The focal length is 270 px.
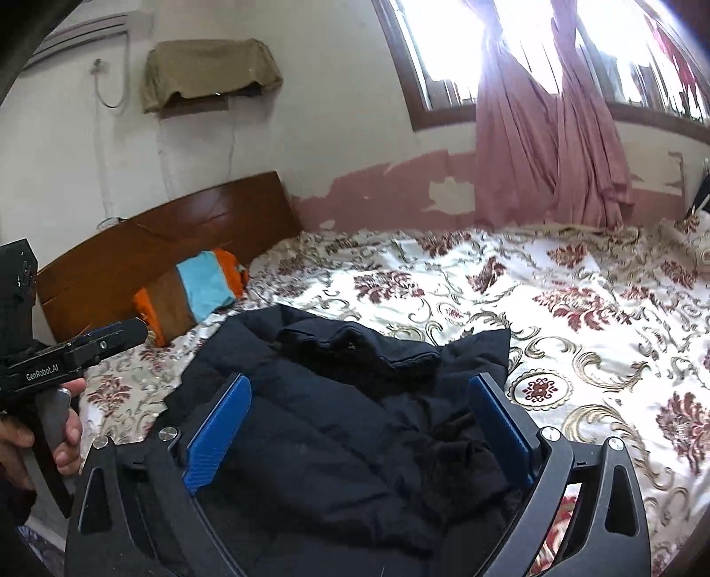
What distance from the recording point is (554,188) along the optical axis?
772mm

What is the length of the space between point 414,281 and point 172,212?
112.7cm

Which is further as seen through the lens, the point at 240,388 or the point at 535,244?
the point at 535,244

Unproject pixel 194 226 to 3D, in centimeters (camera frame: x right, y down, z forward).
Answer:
(-77.7, -35.7, 111.0)

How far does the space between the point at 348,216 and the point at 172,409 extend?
131.8 centimetres

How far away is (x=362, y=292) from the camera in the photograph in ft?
2.047

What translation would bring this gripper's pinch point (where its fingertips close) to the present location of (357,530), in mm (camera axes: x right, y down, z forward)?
(-1, 167, 51)

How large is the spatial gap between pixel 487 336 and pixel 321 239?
107.3cm

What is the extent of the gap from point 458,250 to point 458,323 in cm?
37.9

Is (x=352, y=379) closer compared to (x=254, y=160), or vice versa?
(x=352, y=379)

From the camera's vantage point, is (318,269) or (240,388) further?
(318,269)

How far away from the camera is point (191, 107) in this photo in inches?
39.61

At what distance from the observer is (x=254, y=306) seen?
3.144ft

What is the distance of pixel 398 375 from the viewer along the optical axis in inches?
14.58

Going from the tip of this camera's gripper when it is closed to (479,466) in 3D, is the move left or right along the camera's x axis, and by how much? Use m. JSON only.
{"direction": "right", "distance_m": 0.112}

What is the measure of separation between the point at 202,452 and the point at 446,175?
1.230 m

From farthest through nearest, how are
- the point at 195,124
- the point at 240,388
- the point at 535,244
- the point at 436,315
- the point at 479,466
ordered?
the point at 195,124, the point at 535,244, the point at 436,315, the point at 479,466, the point at 240,388

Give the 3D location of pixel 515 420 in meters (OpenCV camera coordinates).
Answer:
(0.055, 0.042, 0.077)

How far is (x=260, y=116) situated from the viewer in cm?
136.1

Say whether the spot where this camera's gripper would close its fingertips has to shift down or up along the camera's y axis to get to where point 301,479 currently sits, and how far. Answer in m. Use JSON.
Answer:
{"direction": "down", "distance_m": 0.134}

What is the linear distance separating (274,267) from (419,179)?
80.4cm

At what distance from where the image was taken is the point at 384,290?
61.0cm

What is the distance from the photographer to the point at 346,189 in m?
1.381

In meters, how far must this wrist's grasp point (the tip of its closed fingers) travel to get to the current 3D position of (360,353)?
0.253

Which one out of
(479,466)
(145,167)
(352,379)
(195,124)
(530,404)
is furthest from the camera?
(195,124)

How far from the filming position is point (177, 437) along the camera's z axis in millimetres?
65

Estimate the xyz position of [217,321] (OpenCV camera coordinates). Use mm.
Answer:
(-501, 72, 890)
